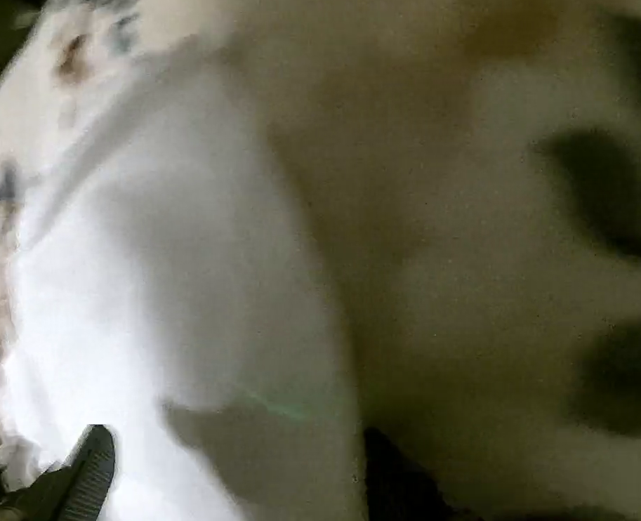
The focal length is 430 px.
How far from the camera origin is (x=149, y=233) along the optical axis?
0.16 metres

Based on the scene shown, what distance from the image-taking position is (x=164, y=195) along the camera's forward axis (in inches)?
6.18

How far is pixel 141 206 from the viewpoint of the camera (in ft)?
0.53

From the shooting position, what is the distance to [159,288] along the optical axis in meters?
0.15

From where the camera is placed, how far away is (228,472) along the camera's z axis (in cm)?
14.0

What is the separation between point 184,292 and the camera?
152mm
